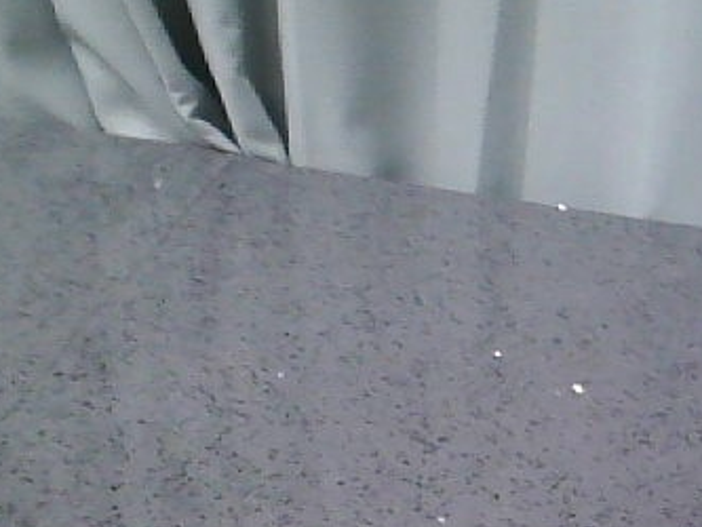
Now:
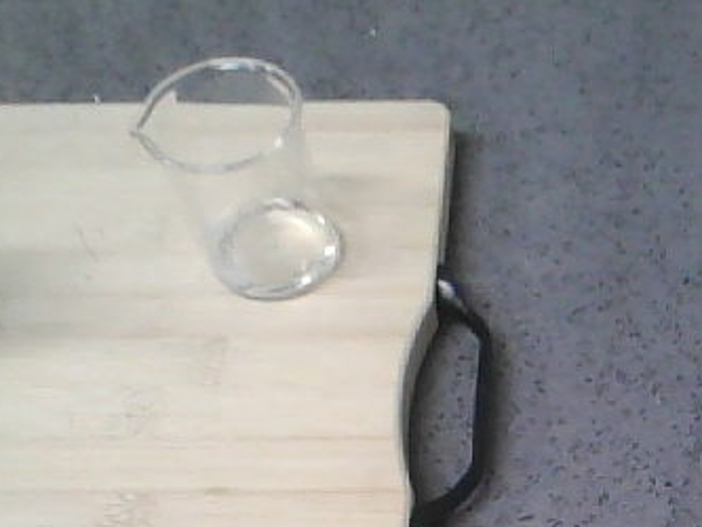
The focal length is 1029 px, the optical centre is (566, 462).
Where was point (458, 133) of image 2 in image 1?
out of view
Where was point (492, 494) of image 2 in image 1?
out of view
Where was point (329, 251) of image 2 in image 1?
out of view
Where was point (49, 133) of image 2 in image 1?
out of view
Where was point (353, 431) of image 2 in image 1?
out of view
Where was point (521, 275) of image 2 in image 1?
out of view
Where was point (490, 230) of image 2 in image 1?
out of view
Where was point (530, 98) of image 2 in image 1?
out of view
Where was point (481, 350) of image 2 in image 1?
out of view
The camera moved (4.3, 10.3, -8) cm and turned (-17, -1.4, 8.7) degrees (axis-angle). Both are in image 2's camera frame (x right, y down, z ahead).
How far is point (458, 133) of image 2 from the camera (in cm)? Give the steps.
In image 1: out of view, so can't triangulate
Estimated depth ≈ 42.0 cm
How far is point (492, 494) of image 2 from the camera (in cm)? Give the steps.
In image 1: out of view, so can't triangulate
Estimated depth ≈ 32.6 cm
